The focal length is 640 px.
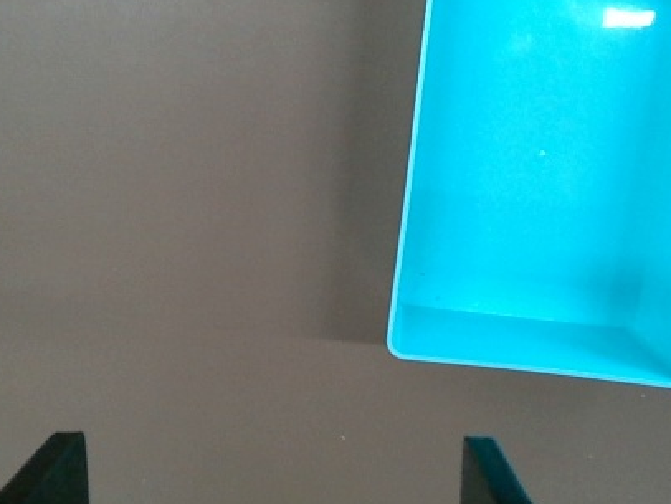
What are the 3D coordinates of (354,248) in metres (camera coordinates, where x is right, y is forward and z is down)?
(0.017, 0.590, -0.003)

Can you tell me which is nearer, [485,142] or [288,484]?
[485,142]

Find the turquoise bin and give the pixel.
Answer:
[410, 250]

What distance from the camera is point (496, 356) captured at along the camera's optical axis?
51.1cm

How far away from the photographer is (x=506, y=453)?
63.3 centimetres

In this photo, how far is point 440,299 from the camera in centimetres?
60.0

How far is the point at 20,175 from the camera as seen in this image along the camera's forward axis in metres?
0.59

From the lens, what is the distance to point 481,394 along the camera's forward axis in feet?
2.03

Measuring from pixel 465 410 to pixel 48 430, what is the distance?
0.42 meters

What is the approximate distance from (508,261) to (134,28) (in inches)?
15.51

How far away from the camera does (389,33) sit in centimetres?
54.2

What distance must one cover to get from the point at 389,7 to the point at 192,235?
10.61 inches

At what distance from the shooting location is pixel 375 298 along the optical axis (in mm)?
600

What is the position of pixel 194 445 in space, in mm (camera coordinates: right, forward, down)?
(-142, 648, 193)

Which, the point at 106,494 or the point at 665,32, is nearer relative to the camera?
the point at 665,32

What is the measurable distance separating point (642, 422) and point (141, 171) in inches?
20.73

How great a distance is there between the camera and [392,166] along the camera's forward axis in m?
0.57

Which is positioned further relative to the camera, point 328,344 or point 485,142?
point 328,344
